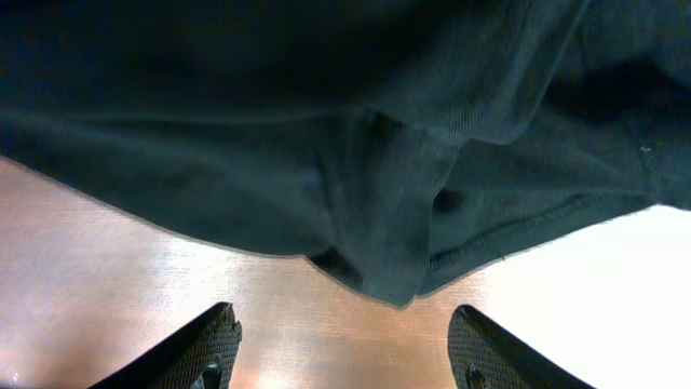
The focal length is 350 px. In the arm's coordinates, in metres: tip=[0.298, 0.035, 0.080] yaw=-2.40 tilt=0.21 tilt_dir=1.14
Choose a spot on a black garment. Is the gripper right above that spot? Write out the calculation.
Black garment: at (392, 138)
Spot straight below the gripper: (371, 202)
Error right in the image ≈ 0.007 m
Error up in the image ≈ 0.028 m
Image right, in the arm's axes = (cos(yaw), sin(yaw)) = (cos(-2.40), sin(-2.40)) = (-0.737, -0.675)
Image up, in the arm's axes = (-sin(yaw), cos(yaw)) = (0.675, -0.737)
Move = error right × image right + error up × image up = 0.007 × (-0.737, -0.675) + 0.028 × (0.675, -0.737) = (0.014, -0.025) m
Goal = tip + move = (0.298, 0.035) + (0.014, -0.025) = (0.312, 0.010) m
Distance to move = √(0.014² + (-0.025)²) = 0.029 m
Lined up (within 0.02 m)? 0.029 ≥ 0.02, so no
